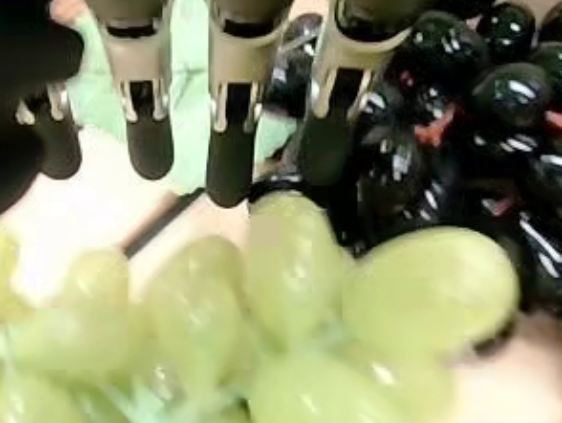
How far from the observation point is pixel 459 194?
200mm

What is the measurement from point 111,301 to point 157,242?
0.106 meters

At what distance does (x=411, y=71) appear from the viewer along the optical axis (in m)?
0.218

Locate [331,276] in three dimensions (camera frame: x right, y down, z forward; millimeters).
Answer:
(11, 14, 136)

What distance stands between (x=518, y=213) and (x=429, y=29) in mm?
67

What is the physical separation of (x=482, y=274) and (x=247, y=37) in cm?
6.5

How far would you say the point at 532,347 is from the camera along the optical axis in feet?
0.639

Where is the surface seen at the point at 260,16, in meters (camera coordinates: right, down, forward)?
(-0.005, -0.036, 0.124)

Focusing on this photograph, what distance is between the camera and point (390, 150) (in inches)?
7.67

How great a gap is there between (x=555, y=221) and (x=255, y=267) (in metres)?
0.097

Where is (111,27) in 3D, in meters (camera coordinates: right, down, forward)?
(-0.035, -0.038, 0.128)

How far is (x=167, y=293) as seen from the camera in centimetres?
13.2

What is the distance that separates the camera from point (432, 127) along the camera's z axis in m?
0.206

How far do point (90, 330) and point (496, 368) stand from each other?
126 millimetres

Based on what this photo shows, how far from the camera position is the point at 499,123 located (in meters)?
0.197

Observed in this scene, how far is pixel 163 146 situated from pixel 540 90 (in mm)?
108

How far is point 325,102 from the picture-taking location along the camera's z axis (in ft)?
0.487

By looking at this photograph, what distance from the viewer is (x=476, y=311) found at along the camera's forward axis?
11.8cm
